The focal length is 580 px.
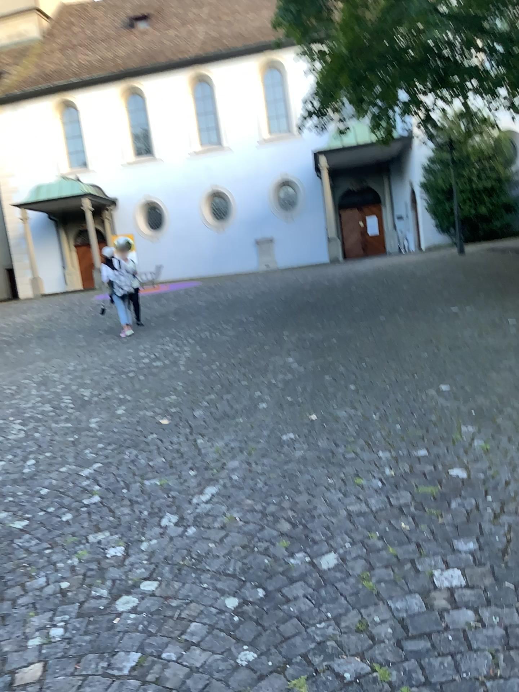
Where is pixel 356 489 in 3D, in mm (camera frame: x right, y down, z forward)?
(491, 752, 2871)

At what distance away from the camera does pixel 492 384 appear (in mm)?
4102

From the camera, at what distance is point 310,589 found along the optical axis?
2.16 m

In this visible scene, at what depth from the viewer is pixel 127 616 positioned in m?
2.18

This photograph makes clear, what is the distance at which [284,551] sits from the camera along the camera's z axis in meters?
2.44

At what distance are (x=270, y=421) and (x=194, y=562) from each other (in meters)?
1.71

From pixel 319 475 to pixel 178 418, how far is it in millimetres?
1700

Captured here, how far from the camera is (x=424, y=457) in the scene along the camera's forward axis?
10.1 feet

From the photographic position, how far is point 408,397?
4113 millimetres

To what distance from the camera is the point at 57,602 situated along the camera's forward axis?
2.35m

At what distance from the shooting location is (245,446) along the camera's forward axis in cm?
372

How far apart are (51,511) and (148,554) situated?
912 millimetres

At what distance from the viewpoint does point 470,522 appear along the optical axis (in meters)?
2.41

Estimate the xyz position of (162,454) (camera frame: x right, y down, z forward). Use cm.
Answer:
(-64, 77, 382)

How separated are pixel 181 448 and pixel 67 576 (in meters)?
1.40

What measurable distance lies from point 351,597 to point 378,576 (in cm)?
15

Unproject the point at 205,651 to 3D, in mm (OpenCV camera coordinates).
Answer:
(-177, 1048, 1928)
